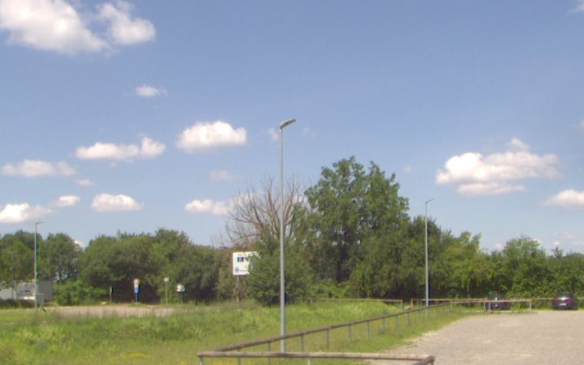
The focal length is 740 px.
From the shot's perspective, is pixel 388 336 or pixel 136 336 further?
pixel 388 336

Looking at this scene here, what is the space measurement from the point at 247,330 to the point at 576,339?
15141 mm

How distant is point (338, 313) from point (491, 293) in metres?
27.8

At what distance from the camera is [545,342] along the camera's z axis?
99.7 ft

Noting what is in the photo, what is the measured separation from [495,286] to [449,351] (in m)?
43.5

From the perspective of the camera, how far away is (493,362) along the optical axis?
23640mm

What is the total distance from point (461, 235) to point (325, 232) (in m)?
14.2

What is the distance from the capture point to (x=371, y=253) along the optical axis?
73419mm

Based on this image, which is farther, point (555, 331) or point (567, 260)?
point (567, 260)

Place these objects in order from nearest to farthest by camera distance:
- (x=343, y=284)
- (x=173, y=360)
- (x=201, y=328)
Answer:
(x=173, y=360) < (x=201, y=328) < (x=343, y=284)

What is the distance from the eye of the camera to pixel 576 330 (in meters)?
37.8

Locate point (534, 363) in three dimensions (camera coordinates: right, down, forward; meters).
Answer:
(7.66, 5.49, 23.06)

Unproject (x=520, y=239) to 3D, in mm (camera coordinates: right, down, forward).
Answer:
(21572, 5228, 70516)

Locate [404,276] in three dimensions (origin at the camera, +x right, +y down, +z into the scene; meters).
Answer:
(10.93, 8.85, 71.79)

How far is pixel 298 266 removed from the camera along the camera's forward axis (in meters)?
50.4

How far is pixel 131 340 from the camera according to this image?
3084 centimetres

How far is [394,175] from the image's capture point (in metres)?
79.3

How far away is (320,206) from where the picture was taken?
79781 mm

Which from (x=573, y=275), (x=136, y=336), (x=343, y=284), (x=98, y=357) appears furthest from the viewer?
(x=343, y=284)

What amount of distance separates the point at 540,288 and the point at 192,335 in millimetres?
43296

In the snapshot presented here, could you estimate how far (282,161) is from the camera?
86.0 ft

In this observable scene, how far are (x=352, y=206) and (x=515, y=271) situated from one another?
17296 mm

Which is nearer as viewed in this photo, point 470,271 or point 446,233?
point 470,271
